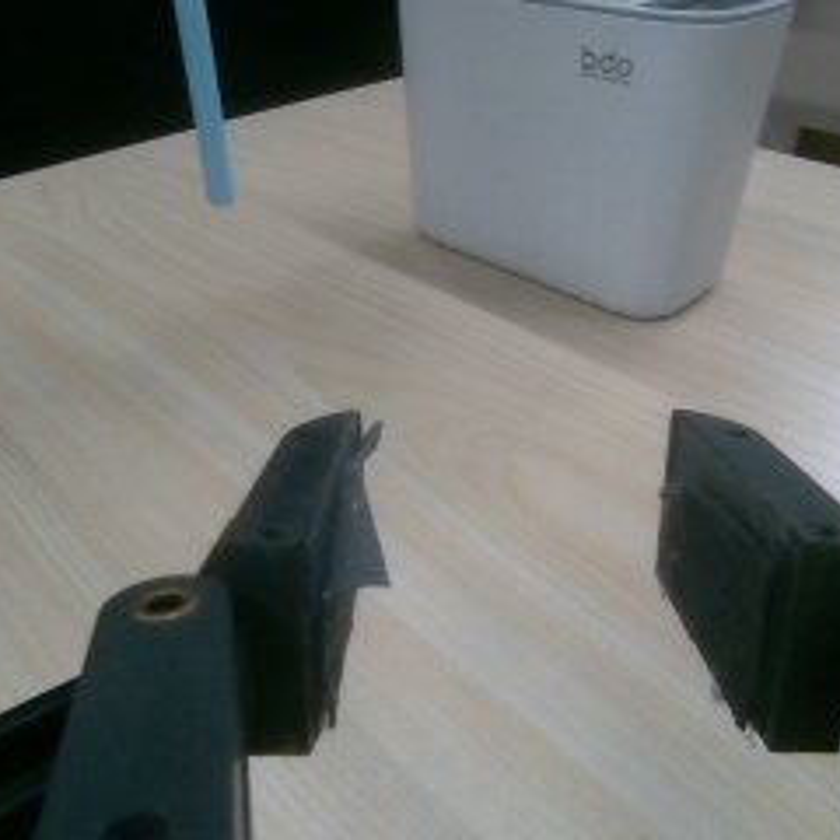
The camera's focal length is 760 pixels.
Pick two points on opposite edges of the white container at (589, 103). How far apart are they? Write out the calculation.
Actual size ~ 14.1 cm
Opposite edges: (414, 159), (750, 159)
Apparent size = 750 - 414 = 336 px
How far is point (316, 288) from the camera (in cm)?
33.0
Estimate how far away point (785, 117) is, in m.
1.554
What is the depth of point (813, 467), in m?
0.237
